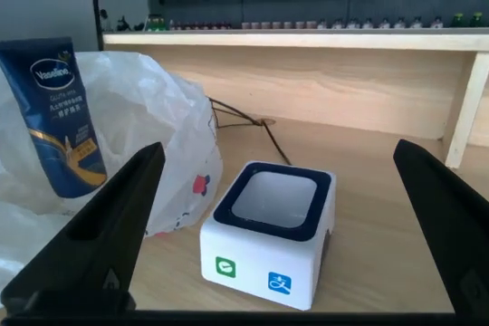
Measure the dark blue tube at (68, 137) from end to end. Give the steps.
Physical size ≈ 17.4 cm
Edge pixels: (30, 40), (90, 191)
Size in the image = √((90 − 30)² + (191 − 40)²) = 162 px
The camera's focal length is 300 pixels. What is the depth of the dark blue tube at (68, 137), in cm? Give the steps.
Distance from the camera = focal length × physical size / size in the image = 300 × 17.4 / 162 = 32.2 cm
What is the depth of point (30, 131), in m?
0.303
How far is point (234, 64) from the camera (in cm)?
64.7
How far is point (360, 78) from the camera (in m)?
0.530
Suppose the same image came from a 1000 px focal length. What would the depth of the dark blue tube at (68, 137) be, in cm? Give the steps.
Distance from the camera = focal length × physical size / size in the image = 1000 × 17.4 / 162 = 107.4 cm
